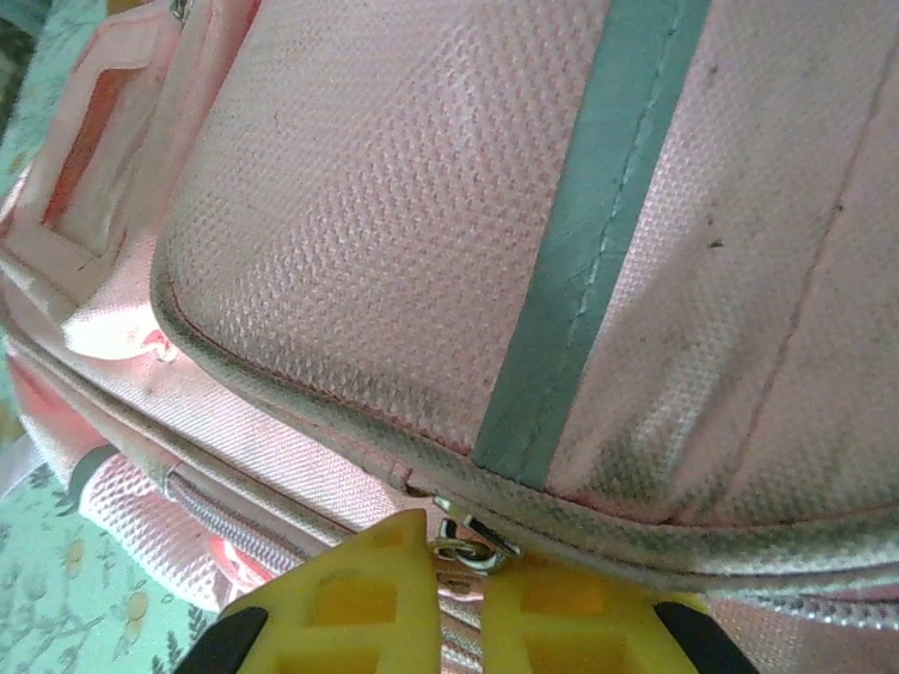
the bag at pixel <391, 298> target offset from the gripper tips - Left by 1 cm, up by 4 cm, forward by 1 cm
